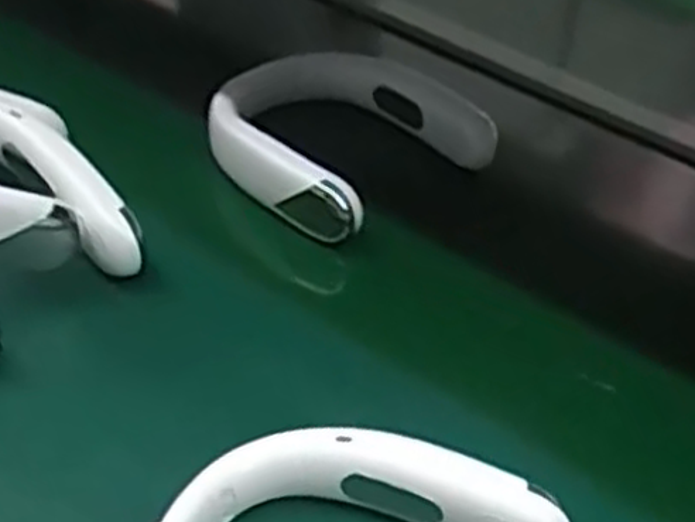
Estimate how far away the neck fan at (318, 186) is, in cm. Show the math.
Edge pixels: (209, 148), (497, 148)
Real size: about 23.9 cm
Size in the image = 497 - 209 = 288 px
Focal length: about 1020 px
Depth = focal length * real size / size in the image = 1020 * 23.9 / 288 = 84.6 cm
